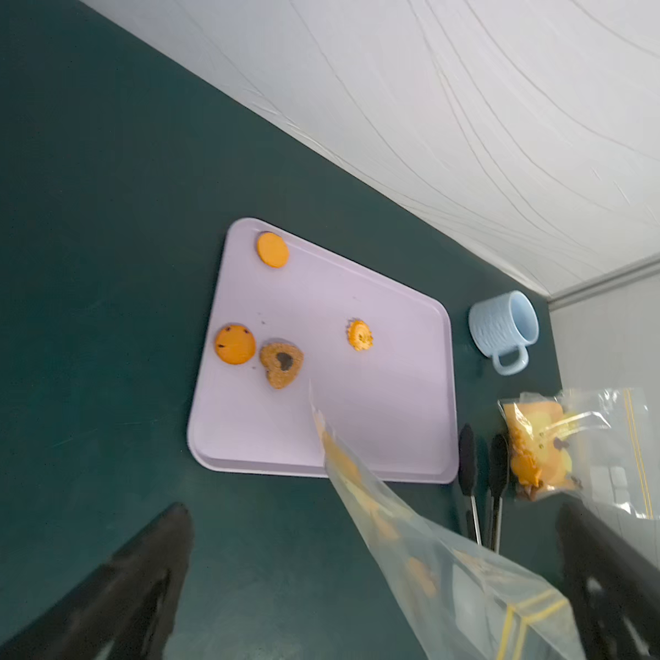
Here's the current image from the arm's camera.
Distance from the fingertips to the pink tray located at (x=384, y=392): forty-one centimetres.
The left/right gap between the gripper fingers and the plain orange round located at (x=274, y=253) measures twelve centimetres left.
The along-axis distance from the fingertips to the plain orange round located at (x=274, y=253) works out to thirty-eight centimetres.
